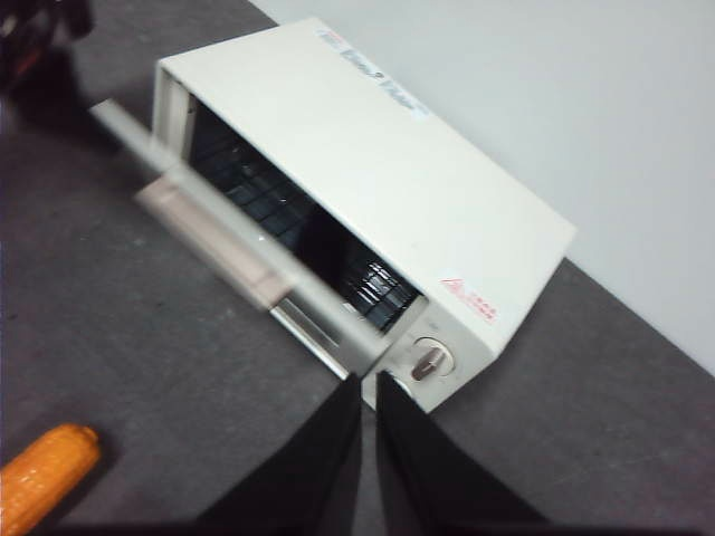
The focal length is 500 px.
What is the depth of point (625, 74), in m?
0.633
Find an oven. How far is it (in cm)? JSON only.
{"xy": [369, 134], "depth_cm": 45.7}
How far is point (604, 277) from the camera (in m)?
0.795
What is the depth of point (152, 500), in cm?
40.8
